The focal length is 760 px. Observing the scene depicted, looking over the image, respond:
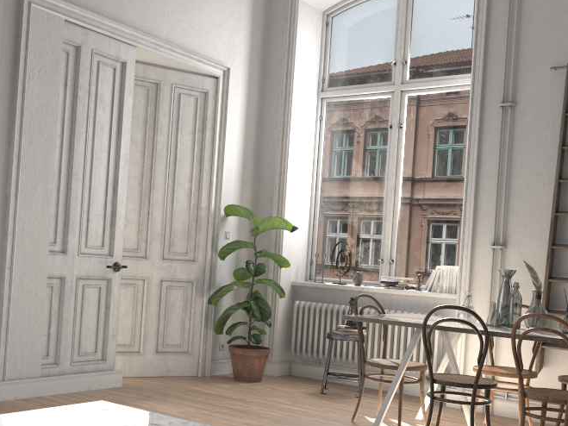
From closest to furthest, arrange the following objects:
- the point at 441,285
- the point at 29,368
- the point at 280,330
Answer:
the point at 29,368, the point at 441,285, the point at 280,330

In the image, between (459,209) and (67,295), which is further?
(459,209)

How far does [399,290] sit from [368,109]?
1.87m

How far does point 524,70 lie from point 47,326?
429cm

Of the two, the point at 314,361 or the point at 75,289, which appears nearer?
the point at 75,289

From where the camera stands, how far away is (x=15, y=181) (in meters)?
5.32

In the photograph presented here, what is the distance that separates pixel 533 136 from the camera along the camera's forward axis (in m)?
6.32

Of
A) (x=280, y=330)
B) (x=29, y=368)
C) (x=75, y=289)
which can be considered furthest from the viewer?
(x=280, y=330)

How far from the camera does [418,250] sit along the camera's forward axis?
23.9 ft

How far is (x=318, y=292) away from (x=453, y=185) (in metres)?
1.64

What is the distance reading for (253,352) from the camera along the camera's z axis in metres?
6.88

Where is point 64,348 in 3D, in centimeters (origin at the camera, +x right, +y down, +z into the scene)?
(-169, 104, 573)

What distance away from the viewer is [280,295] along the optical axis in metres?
7.10

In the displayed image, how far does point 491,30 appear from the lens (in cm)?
659

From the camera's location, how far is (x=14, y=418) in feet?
9.77

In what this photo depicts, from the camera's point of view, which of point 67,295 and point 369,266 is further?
point 369,266

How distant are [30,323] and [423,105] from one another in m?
4.15

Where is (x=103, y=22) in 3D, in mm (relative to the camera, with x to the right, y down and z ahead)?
(-1414, -1489, 6003)

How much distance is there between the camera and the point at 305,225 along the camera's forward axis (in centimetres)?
788

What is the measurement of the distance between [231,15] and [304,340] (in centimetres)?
319

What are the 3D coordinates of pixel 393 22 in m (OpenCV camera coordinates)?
(1.06, -1.85, 7.68)

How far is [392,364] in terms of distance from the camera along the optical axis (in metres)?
5.39

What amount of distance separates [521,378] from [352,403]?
6.73ft
